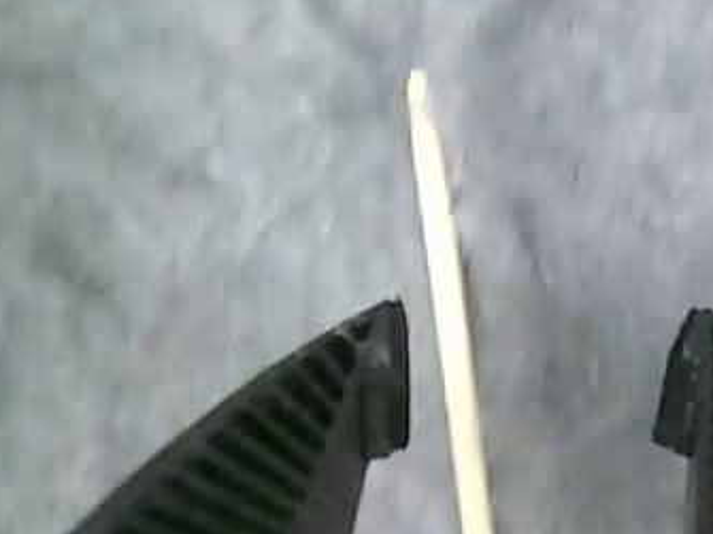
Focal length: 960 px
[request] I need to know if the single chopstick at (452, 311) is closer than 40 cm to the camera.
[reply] Yep.
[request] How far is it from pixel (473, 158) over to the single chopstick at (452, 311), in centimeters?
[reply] Looks like 2.9 cm.
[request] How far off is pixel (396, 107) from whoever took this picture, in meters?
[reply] Approximately 0.178 m.
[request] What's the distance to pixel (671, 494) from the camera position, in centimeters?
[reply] It's roughly 18.8 cm from the lens.
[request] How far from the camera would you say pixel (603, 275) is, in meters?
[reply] Depth: 0.183 m.
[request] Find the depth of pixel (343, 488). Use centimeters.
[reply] Its depth is about 11.2 cm.
